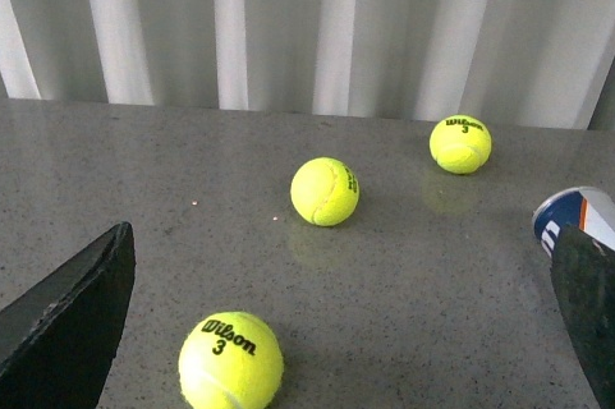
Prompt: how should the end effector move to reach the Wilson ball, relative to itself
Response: 4.6 centimetres left, then 20.7 centimetres down, then 12.1 centimetres forward.

